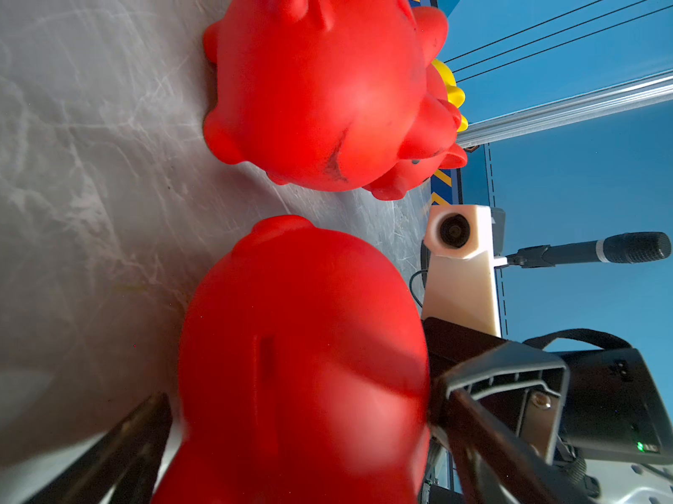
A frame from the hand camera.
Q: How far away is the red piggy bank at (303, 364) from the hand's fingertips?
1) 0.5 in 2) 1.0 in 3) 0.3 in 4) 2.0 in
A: 2)
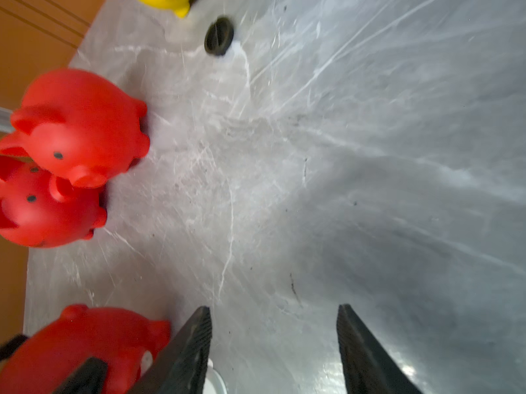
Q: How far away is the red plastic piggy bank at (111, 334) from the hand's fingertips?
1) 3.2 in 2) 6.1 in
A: 2)
